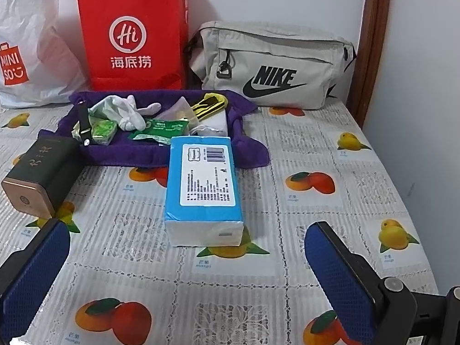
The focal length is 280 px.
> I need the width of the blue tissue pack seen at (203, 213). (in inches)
3.4
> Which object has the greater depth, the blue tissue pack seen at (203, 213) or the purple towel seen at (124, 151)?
purple towel
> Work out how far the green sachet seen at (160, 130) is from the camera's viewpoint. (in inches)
19.7
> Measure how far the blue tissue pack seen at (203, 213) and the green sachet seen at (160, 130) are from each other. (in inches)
9.0
